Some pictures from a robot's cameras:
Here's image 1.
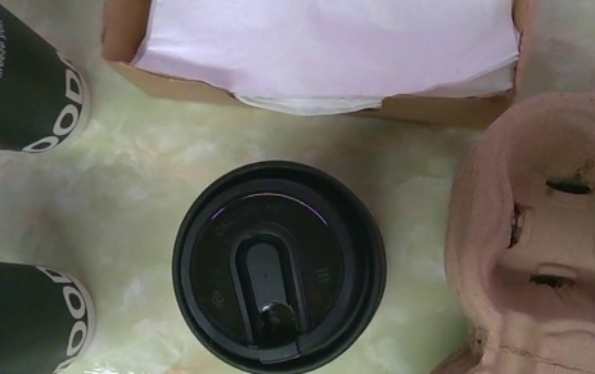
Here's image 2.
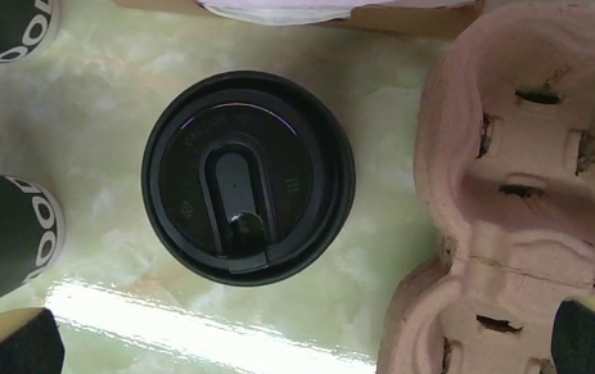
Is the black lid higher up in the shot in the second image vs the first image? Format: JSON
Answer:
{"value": "yes"}
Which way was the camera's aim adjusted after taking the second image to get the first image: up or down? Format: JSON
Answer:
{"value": "up"}
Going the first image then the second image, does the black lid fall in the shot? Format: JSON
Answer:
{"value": "no"}
